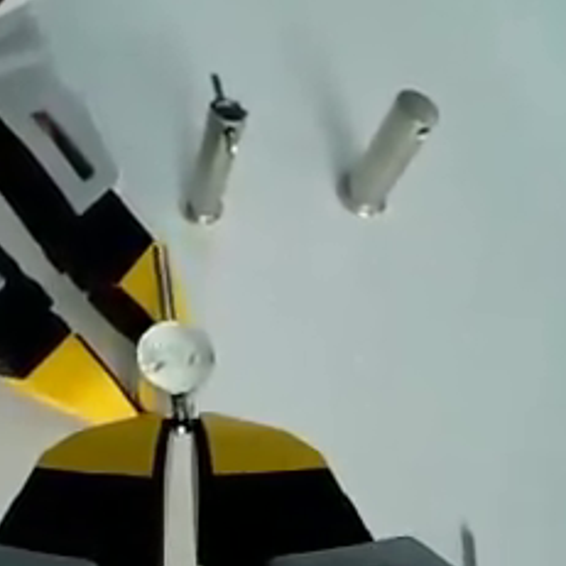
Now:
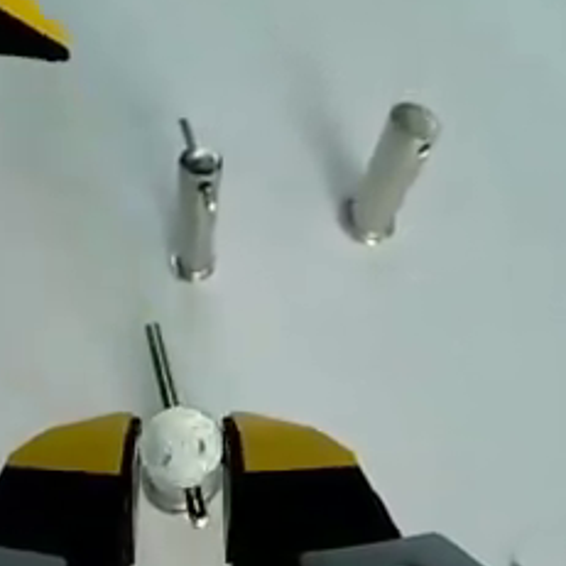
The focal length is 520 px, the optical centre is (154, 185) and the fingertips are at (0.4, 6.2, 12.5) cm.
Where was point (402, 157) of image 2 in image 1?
[402, 137]
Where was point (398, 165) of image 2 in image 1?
[397, 143]
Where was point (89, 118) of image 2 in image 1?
[119, 63]
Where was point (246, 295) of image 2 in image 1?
[245, 242]
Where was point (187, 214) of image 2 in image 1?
[206, 157]
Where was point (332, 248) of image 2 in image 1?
[327, 213]
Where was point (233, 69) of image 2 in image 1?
[257, 42]
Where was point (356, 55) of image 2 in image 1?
[367, 48]
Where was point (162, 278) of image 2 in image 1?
[172, 214]
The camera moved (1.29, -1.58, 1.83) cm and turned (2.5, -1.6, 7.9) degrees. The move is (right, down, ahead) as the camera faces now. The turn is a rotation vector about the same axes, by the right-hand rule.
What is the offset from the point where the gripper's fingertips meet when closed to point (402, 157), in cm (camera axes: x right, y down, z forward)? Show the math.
Match in image 1: (402, 137)
Lens distortion: too large to triangulate
Estimated depth ≈ 17.2 cm
Right of the camera ≈ 8.9 cm
Down from the camera ≈ -1.0 cm
From the fingertips = (right, down, depth) - fingertips = (8.9, -1.0, 17.2) - (0.4, 6.2, 12.5) = (8.5, -7.2, 4.7) cm
Would closing now pinch that exact spot? no
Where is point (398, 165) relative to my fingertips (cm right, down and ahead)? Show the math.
Match in image 1: (397, 143)
Lens distortion: too large to triangulate
Estimated depth ≈ 17.5 cm
Right of the camera ≈ 8.9 cm
Down from the camera ≈ -0.7 cm
From the fingertips = (right, down, depth) - fingertips = (8.9, -0.7, 17.5) - (0.4, 6.2, 12.5) = (8.5, -6.9, 5.0) cm
Would closing now pinch that exact spot? no
